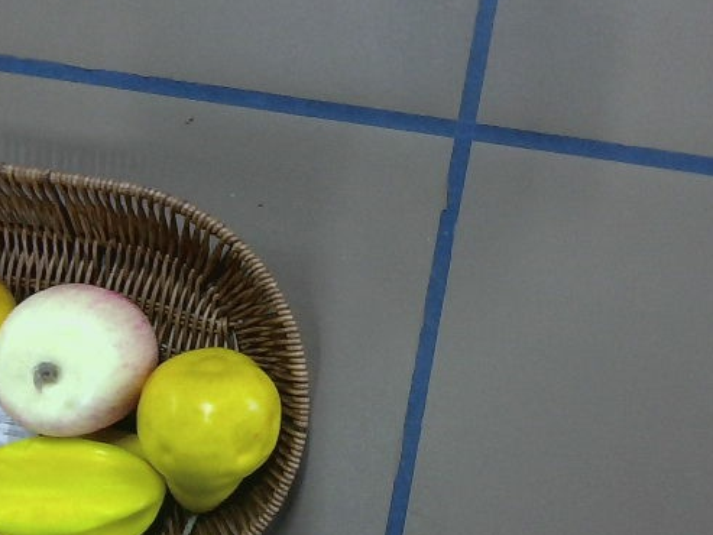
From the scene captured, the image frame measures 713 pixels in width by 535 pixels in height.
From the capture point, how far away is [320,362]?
1.285 feet

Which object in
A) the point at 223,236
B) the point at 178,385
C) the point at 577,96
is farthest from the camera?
the point at 577,96

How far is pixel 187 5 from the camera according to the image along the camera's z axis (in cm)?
38.9

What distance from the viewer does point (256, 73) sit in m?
0.388

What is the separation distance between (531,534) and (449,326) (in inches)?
5.13

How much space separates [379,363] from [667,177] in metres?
0.193

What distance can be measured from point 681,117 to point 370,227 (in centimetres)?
18.3

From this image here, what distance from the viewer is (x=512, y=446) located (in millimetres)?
389

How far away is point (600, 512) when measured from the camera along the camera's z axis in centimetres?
38.8

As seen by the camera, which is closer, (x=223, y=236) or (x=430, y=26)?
(x=223, y=236)

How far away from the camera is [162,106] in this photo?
392 millimetres

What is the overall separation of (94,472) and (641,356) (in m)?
0.304

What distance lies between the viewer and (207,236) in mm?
352

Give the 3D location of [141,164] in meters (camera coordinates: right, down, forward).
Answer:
(-0.127, -0.061, 0.393)

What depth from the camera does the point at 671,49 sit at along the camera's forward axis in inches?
14.81

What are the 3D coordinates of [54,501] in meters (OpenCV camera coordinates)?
(-0.153, 0.118, 0.332)

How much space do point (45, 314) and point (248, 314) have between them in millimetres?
103

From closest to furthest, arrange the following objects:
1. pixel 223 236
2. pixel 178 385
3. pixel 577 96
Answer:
pixel 178 385 → pixel 223 236 → pixel 577 96

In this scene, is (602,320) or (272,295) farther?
(602,320)

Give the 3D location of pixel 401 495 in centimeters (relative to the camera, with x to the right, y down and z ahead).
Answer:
(2.6, 13.4, 39.2)

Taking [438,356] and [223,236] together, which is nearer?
[223,236]

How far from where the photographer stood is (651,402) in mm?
384

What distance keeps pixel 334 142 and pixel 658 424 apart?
0.806 ft
